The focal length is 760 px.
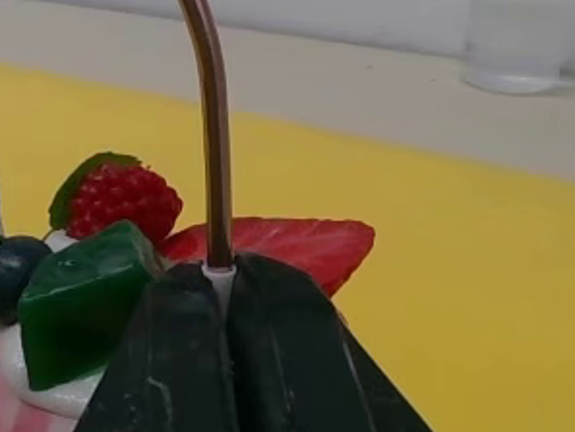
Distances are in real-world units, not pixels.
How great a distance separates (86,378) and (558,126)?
1.528 ft

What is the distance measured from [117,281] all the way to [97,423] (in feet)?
0.142

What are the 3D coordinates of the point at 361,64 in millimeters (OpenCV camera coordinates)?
(57, -122, 632)

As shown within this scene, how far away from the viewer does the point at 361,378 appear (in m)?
0.074

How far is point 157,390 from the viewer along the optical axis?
0.222 ft

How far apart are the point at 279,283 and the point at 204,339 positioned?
18 mm

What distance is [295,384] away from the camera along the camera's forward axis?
0.230 feet

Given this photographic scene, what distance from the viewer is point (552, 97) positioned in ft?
1.896

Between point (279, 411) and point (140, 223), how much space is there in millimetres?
73

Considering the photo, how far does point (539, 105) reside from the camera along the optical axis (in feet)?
1.843

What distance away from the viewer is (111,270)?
0.354 feet

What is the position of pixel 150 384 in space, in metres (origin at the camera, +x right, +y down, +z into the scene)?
(-0.013, 0.015, 0.068)

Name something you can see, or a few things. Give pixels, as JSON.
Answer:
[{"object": "tan candle", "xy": [188, 14]}]

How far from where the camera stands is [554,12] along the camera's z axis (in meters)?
0.580

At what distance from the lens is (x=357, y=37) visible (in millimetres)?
706
